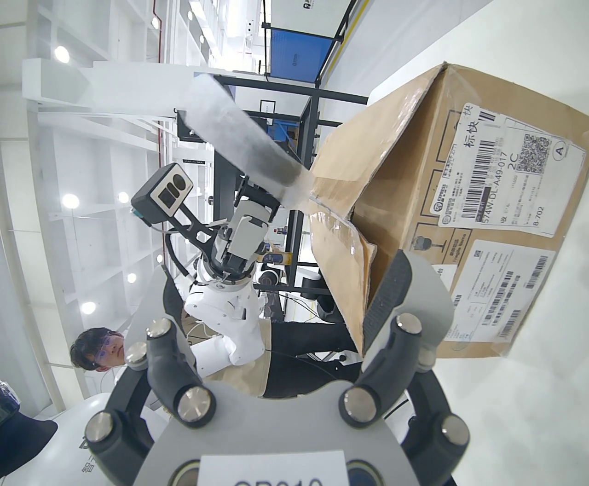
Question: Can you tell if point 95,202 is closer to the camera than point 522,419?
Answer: no

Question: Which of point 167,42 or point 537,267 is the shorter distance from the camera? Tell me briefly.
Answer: Closer: point 537,267

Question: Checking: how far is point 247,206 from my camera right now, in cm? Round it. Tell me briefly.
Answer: Roughly 25 centimetres.

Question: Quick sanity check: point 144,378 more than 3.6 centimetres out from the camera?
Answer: yes

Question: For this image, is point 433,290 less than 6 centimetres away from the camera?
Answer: no

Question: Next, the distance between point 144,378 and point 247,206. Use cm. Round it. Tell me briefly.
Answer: About 19 centimetres.

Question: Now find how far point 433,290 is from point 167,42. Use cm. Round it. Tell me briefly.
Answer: About 612 centimetres, straight-line.

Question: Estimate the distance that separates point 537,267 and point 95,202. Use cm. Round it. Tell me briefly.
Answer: Somewhere around 582 centimetres.

